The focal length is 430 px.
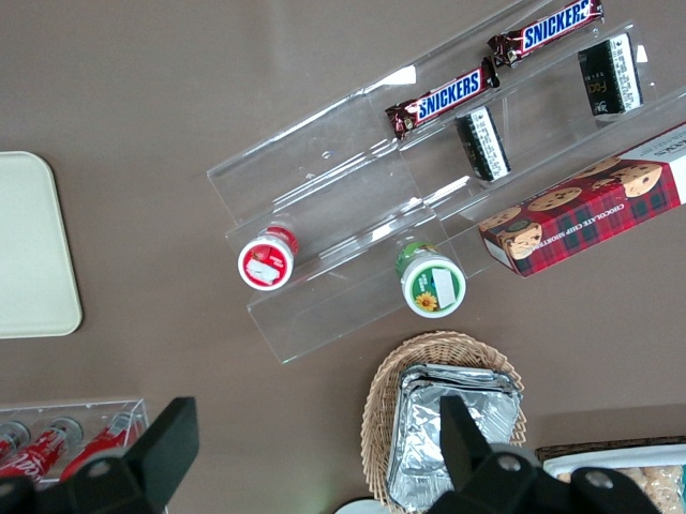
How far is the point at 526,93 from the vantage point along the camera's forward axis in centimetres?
53.8

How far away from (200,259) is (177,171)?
12.0 cm

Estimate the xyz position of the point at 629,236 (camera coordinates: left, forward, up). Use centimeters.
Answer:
(-38.4, 58.8, 2.4)

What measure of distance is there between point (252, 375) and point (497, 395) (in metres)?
0.342

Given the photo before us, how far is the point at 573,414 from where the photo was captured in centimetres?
65.3

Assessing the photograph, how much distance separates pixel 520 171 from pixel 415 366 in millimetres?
291

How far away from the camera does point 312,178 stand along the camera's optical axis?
0.556 m

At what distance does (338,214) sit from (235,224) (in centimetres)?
13.9

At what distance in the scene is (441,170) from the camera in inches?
22.17

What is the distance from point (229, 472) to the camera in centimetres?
66.5

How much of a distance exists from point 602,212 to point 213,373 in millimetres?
534

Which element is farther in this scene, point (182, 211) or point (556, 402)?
point (556, 402)

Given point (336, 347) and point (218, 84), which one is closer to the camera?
point (218, 84)

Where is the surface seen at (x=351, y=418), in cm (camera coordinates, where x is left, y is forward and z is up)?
(-0.2, 64.4, -24.9)

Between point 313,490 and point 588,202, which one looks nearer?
point 588,202

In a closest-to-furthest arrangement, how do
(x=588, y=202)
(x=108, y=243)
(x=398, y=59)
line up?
1. (x=588, y=202)
2. (x=398, y=59)
3. (x=108, y=243)

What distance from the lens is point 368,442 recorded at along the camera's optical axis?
606mm

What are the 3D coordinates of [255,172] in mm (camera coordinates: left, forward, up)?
(122, 554, 106)

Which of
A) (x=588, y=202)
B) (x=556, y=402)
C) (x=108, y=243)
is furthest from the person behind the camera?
(x=556, y=402)

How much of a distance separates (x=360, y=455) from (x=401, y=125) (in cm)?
49.2

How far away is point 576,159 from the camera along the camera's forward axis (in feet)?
1.815

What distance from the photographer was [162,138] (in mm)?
546

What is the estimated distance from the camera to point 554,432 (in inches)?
25.91
